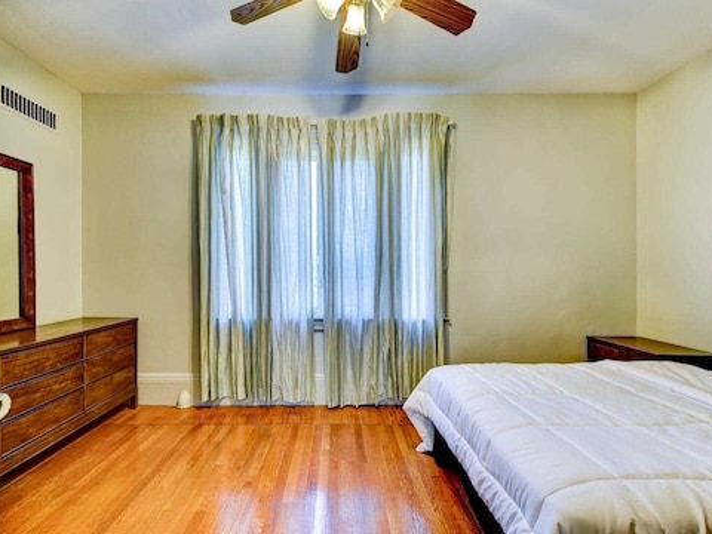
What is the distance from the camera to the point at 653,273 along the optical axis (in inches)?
147

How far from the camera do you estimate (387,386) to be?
3873 mm

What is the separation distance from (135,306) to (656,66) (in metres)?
4.54

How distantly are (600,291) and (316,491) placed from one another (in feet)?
9.64

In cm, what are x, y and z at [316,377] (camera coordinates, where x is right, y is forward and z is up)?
(-33, 396, -94)

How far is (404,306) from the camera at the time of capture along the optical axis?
12.8 feet

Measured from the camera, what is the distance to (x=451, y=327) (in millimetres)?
3959

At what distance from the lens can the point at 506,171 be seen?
156 inches

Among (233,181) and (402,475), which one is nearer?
(402,475)

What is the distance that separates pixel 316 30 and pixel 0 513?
313cm

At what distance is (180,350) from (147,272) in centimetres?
72

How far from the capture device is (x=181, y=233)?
4.01 meters

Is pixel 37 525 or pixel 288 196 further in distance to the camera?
pixel 288 196

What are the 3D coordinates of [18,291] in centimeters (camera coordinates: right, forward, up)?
(-230, 328, -17)

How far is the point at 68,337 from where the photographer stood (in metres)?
3.07

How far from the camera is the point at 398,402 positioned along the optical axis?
3.90 m

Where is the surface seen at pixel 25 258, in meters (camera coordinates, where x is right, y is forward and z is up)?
(-2.30, 3.35, 0.06)

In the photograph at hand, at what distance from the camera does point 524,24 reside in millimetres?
2826

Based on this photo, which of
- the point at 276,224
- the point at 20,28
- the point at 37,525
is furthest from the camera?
the point at 276,224

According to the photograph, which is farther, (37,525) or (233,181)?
(233,181)

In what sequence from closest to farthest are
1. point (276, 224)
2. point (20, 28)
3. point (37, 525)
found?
point (37, 525)
point (20, 28)
point (276, 224)

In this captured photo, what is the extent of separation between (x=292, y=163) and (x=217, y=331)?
5.02ft

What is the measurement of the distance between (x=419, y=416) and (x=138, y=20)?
2970mm
